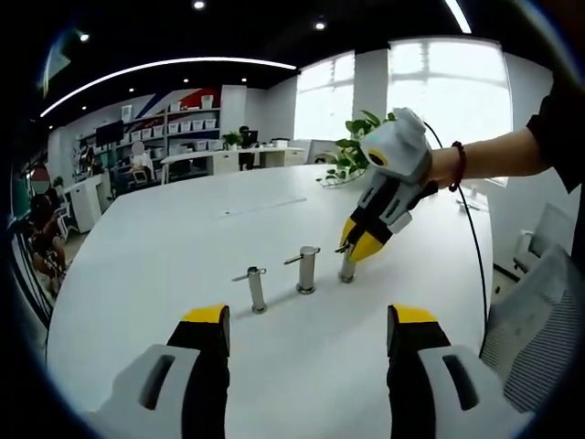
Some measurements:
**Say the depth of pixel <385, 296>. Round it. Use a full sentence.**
The distance between the lens and pixel <385, 296> is 25 centimeters.

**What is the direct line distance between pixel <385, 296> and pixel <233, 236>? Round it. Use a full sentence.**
The distance of pixel <385, 296> from pixel <233, 236> is about 30 centimeters.

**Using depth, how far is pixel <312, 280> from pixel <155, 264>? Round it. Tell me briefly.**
Straight-line distance, pixel <312, 280> to pixel <155, 264>: 28 centimeters.

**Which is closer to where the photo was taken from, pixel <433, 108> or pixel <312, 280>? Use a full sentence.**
Between pixel <312, 280> and pixel <433, 108>, the nearer to the camera turns out to be pixel <312, 280>.

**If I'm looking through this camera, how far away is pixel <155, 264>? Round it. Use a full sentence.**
By my estimate, pixel <155, 264> is 27 centimeters from the camera.

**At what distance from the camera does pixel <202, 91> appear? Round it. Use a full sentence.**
Seen from the camera, pixel <202, 91> lies at a depth of 392 centimeters.

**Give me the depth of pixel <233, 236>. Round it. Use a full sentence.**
In this image, the depth of pixel <233, 236> is roughly 38 centimeters.

